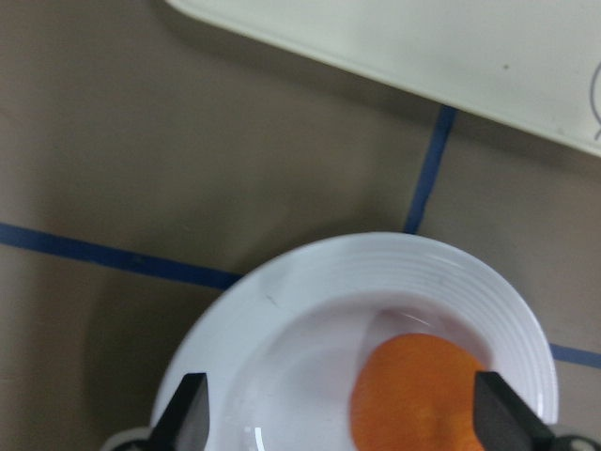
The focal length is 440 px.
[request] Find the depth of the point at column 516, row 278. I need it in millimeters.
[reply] The depth is 269 millimeters.
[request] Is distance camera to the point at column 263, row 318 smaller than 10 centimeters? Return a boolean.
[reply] False
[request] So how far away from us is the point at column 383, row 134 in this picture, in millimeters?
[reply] It's about 235 millimeters away.
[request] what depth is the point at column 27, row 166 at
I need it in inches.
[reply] Roughly 8.0 inches from the viewpoint.
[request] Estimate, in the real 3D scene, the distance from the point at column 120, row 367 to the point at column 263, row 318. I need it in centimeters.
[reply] About 8.4 centimeters apart.
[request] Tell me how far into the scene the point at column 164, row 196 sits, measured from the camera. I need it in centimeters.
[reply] 21.8 centimeters from the camera.
